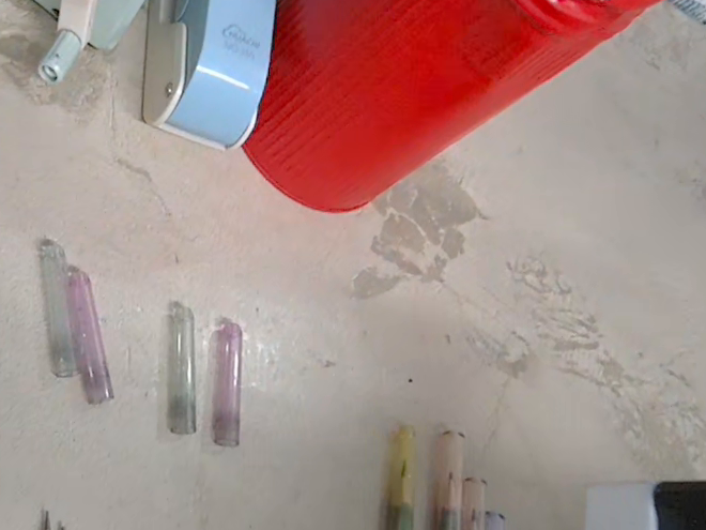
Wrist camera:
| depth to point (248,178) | 35 centimetres |
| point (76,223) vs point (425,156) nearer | point (76,223) |
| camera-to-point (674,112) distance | 67 centimetres |
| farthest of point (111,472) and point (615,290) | point (615,290) |
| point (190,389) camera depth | 28 centimetres |
